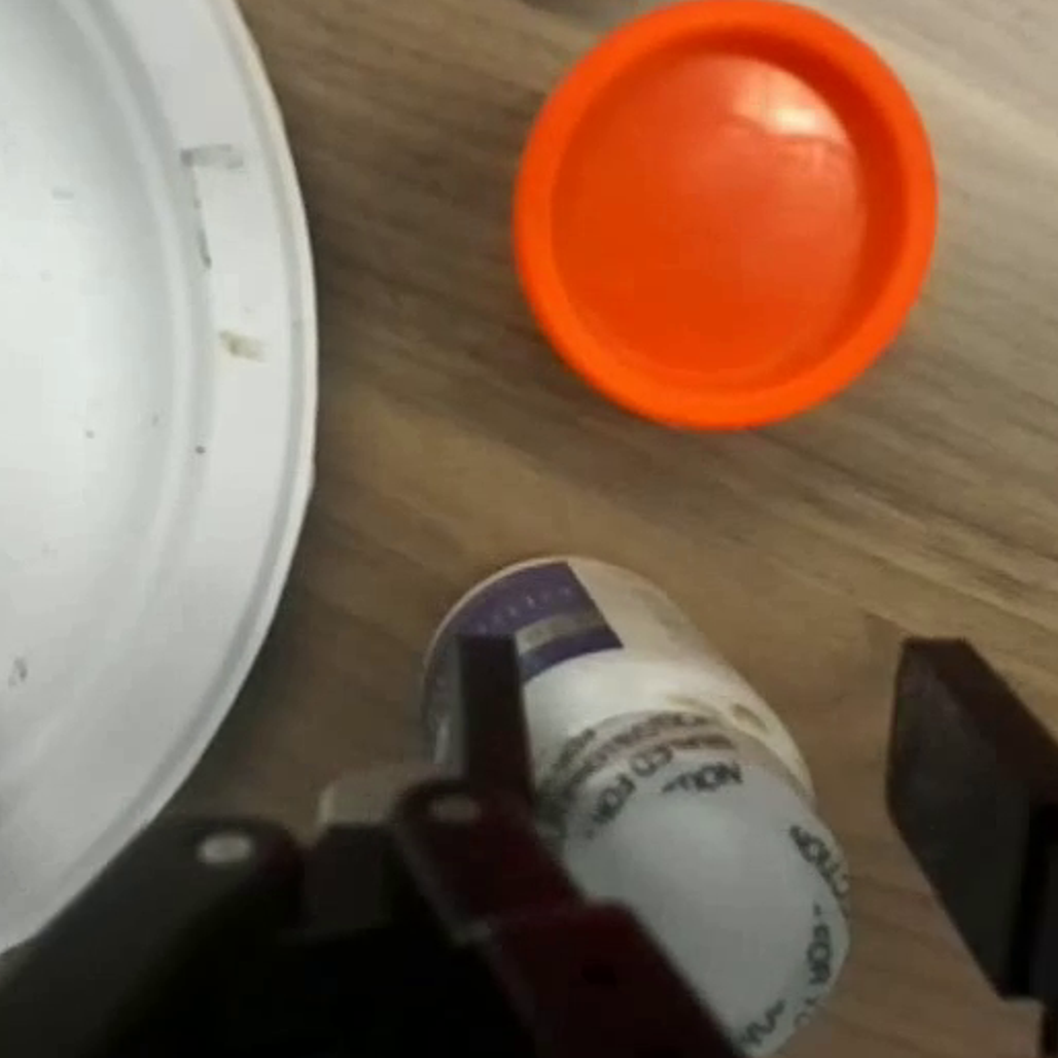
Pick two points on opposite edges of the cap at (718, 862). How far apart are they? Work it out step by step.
Real span ≈ 3.5 cm
Edges: (616, 760), (835, 979)
Span in pixels = √((835 − 616)² + (979 − 760)²) = 310 px
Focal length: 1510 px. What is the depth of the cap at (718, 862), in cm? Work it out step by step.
Depth = focal length × real span / span in pixels = 1510 × 3.5 / 310 = 17.0 cm
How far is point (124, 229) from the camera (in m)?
0.23
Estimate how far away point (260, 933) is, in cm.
11.1
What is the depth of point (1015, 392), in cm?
24.3
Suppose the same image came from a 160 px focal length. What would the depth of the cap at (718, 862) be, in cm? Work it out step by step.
Depth = focal length × real span / span in pixels = 160 × 3.5 / 310 = 1.8 cm
